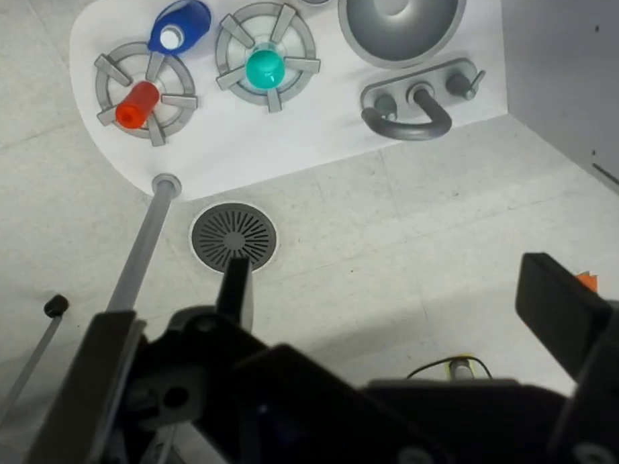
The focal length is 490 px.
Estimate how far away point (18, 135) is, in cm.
112.5
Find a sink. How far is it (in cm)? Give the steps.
Location: (417, 37)
Opposite edges: (340, 24), (458, 24)
Size in pixels = 458 - 340 = 118 px
Actual size ~ 15.2 cm
Distance from the camera = focal length * actual size / size in pixels = 490 * 15.2 / 118 = 63.1 cm
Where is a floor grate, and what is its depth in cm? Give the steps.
Location: (233, 236)
Opposite edges: (190, 238), (276, 235)
Size in pixels = sqrt((276 - 190)**2 + (238 - 235)**2) = 86 px
Actual size ~ 22.5 cm
Distance from the camera = focal length * actual size / size in pixels = 490 * 22.5 / 86 = 128.2 cm
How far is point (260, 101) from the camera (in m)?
0.668
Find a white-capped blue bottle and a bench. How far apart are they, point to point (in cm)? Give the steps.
White-capped blue bottle: at (188, 22), depth ~ 54.0 cm
Bench: at (293, 138), depth ~ 70.4 cm
Offset in the image plane ~ 15.0 cm
Depth offset = 70.4 - 54.0 = 16.4 cm
Straight-line distance = sqrt(offset in the image plane**2 + depth offset**2) = sqrt(15.0**2 + 16.4**2) = 22.2 cm
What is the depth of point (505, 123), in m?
1.185
